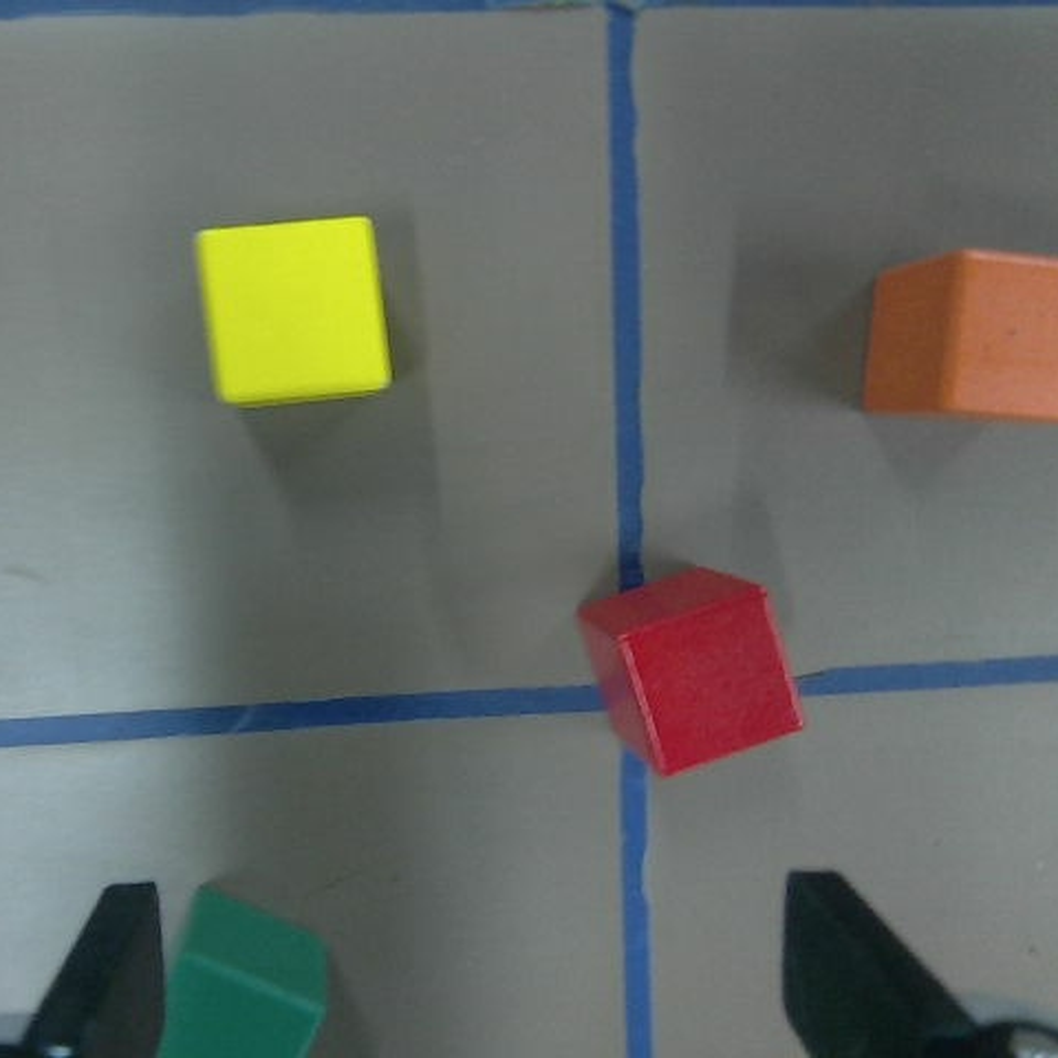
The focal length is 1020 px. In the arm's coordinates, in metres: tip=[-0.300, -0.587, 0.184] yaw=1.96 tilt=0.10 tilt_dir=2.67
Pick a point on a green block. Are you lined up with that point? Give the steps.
Green block: pixel (250, 970)
Where the gripper would land: (382, 672)
Gap right in the picture: about -0.046 m
Gap up in the picture: about -0.084 m
Picture right, in the arm's axes = (cos(yaw), sin(yaw)) = (cos(1.96), sin(1.96)) = (-0.379, 0.925)
Picture up, in the arm's axes = (-sin(yaw), cos(yaw)) = (-0.925, -0.379)
Move = gap right * picture right + gap up * picture up = -0.046 * (-0.379, 0.925) + (-0.084) * (-0.925, -0.379) = (0.095, -0.011) m
New position = tip + move = (-0.300, -0.587) + (0.095, -0.011) = (-0.205, -0.598) m
Distance to move = sqrt(0.095^2 + (-0.011)^2) = 0.096 m
Lined up (within 0.02 m)? 0.096 >= 0.02, so no
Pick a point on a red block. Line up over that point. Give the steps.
Red block: pixel (684, 649)
Where the gripper would land: (382, 672)
Gap right in the picture: about 0.089 m
Gap up in the picture: about 0.013 m
Picture right, in the arm's axes = (cos(yaw), sin(yaw)) = (cos(1.96), sin(1.96)) = (-0.379, 0.925)
Picture up, in the arm's axes = (-sin(yaw), cos(yaw)) = (-0.925, -0.379)
Move = gap right * picture right + gap up * picture up = 0.089 * (-0.379, 0.925) + 0.013 * (-0.925, -0.379) = (-0.046, 0.077) m
New position = tip + move = (-0.300, -0.587) + (-0.046, 0.077) = (-0.346, -0.510) m
Distance to move = sqrt((-0.046)^2 + 0.077^2) = 0.090 m
Lined up before moving (within 0.02 m)? 0.090 >= 0.02, so no
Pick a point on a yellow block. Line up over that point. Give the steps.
Yellow block: pixel (294, 303)
Where the gripper would land: (382, 672)
Gap right in the picture: about -0.027 m
Gap up in the picture: about 0.118 m
Picture right, in the arm's axes = (cos(yaw), sin(yaw)) = (cos(1.96), sin(1.96)) = (-0.379, 0.925)
Picture up, in the arm's axes = (-sin(yaw), cos(yaw)) = (-0.925, -0.379)
Move = gap right * picture right + gap up * picture up = -0.027 * (-0.379, 0.925) + 0.118 * (-0.925, -0.379) = (-0.099, -0.070) m
New position = tip + move = (-0.300, -0.587) + (-0.099, -0.070) = (-0.399, -0.657) m
Distance to move = sqrt((-0.099)^2 + (-0.070)^2) = 0.121 m
Lined up before moving (within 0.02 m)? 0.121 >= 0.02, so no
